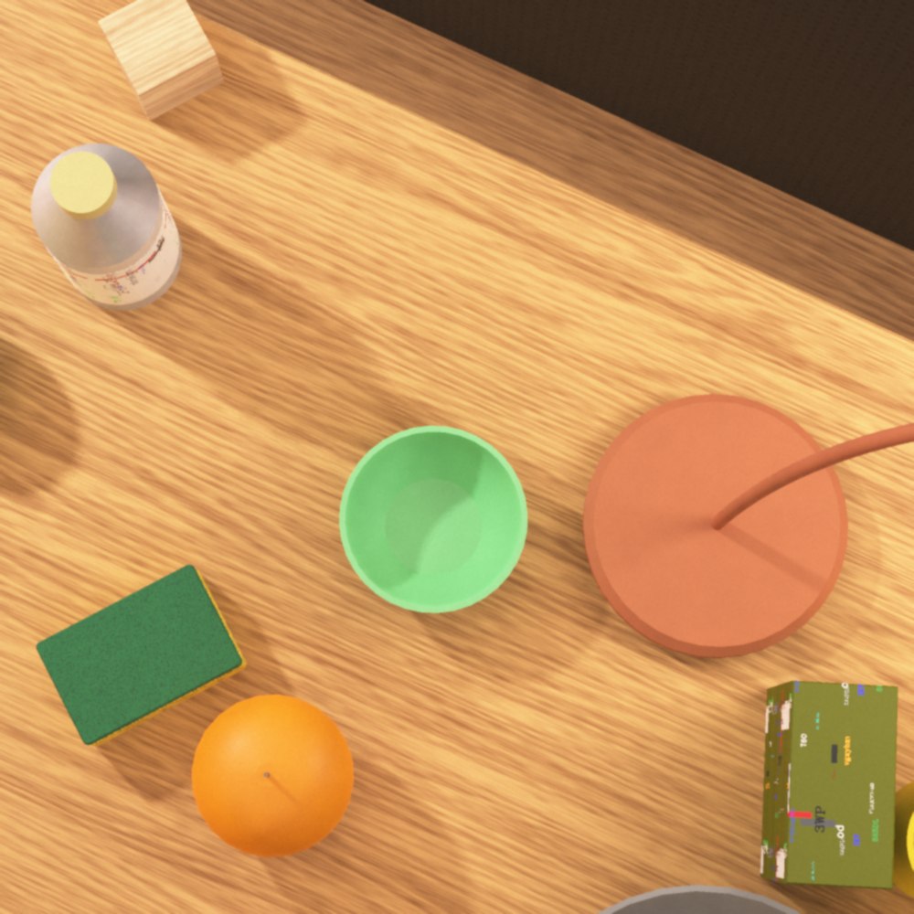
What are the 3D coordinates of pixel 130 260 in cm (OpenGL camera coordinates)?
(-16.1, 9.7, -111.1)

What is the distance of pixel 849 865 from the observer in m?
1.076

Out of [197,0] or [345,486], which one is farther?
[197,0]

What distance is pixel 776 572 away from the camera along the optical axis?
1166 millimetres

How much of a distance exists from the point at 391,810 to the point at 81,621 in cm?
18.6

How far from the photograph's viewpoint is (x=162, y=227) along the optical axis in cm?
112.6

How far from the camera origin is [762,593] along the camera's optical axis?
3.819ft

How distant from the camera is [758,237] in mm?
2106

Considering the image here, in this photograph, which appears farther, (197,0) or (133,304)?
(197,0)

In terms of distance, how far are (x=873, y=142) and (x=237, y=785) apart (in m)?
1.004

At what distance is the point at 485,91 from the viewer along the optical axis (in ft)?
6.970

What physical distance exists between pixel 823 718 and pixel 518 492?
19.2 cm

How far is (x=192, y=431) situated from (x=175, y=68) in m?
0.190

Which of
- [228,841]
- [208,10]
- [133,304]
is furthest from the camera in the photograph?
[208,10]

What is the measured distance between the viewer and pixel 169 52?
1.176 meters

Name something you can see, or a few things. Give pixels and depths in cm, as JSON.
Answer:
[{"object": "block", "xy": [162, 53], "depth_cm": 117.6}, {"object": "box", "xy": [830, 784], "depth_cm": 108.2}]

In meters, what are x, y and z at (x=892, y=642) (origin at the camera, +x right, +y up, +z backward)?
(0.227, -0.097, -1.179)

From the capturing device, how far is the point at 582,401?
119.7cm
